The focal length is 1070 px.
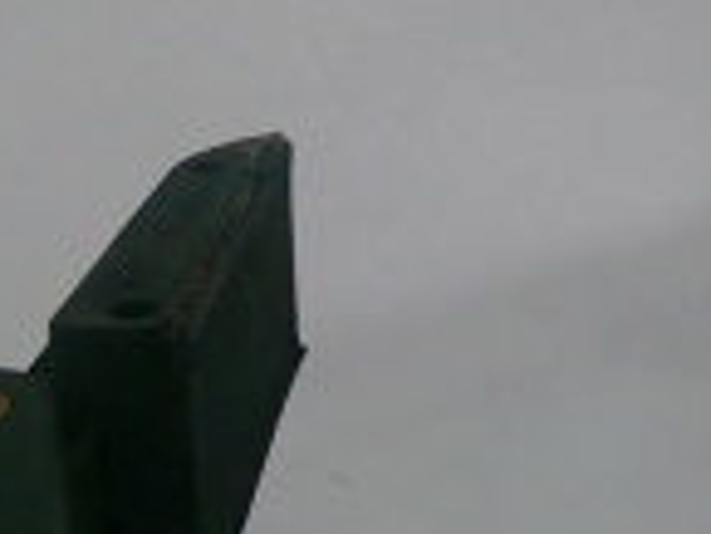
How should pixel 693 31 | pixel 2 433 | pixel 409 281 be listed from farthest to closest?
pixel 693 31
pixel 409 281
pixel 2 433

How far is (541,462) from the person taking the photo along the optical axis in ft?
0.65

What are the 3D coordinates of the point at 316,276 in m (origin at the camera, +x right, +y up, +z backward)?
(-0.008, -0.002, -0.235)

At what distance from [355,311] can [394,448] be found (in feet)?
0.11

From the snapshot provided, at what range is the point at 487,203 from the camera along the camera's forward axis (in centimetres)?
24.6

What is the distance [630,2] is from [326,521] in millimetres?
181

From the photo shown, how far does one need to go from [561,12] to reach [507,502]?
0.16m

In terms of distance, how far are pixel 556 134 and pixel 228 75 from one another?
8.9cm

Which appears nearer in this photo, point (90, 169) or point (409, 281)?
point (409, 281)

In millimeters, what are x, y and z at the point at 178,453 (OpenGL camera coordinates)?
(-11, -12, -72)

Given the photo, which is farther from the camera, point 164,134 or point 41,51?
point 41,51

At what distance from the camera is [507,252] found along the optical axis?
0.23m

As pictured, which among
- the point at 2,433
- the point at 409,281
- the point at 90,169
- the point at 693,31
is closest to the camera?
the point at 2,433

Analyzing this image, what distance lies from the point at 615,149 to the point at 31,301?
13.8cm

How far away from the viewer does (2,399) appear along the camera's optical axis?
0.225 feet

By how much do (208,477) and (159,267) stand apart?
15mm

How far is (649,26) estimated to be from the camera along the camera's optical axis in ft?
0.95

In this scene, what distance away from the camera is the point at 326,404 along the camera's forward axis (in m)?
0.21

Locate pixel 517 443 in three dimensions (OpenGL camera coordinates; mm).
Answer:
(31, -33, -202)

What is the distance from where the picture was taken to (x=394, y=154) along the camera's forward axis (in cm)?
26.0

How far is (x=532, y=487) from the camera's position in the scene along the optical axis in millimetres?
196

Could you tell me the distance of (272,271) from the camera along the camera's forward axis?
0.09 meters
